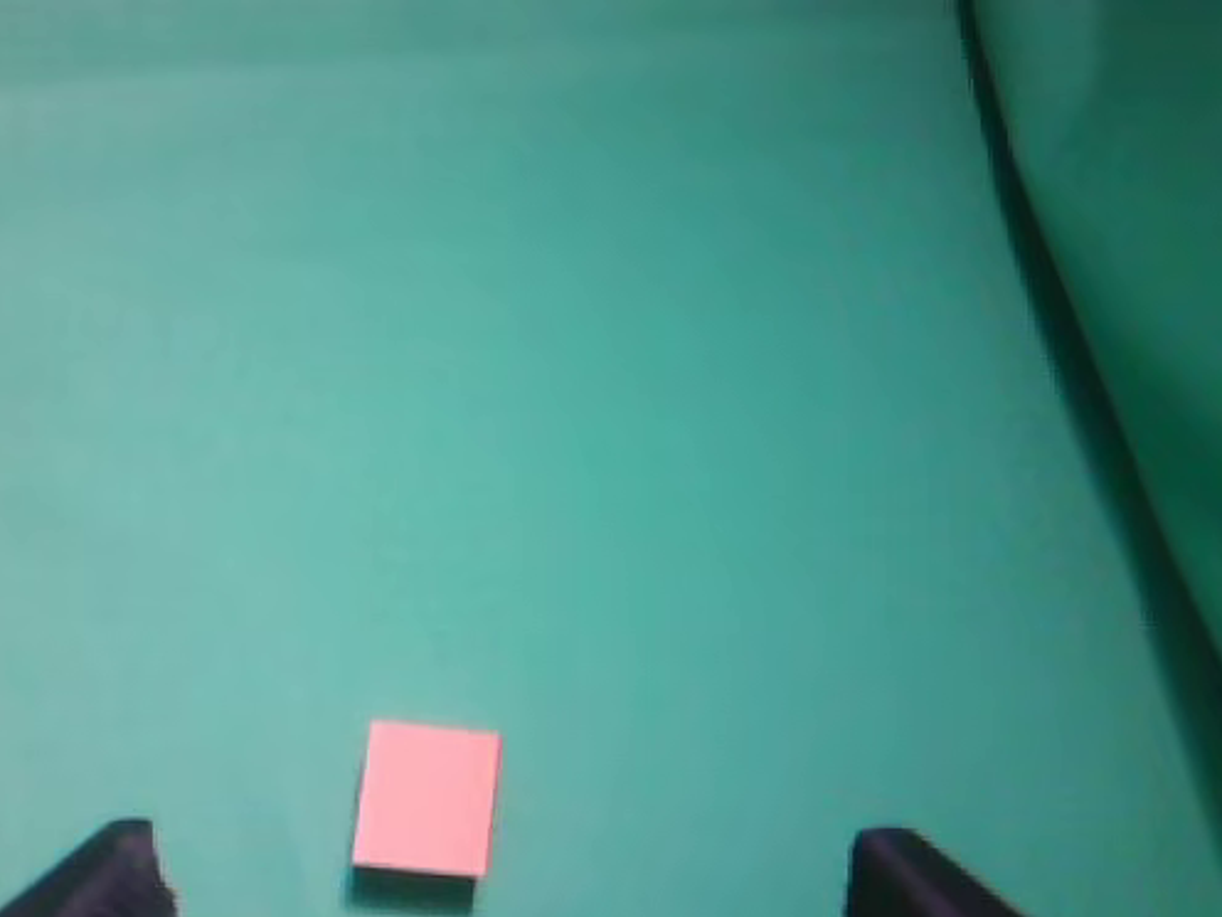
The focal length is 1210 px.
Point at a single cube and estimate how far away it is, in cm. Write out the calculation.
Pixel: (427, 799)
Edges: (420, 873), (435, 725)
Span in pixels = √((435 - 420)² + (873 - 725)²) = 149 px
True span ≈ 3.2 cm
Depth = focal length · true span / span in pixels = 1210 · 3.2 / 149 = 26.0 cm
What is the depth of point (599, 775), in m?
0.295
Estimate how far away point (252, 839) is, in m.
0.283
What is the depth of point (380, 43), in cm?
32.8
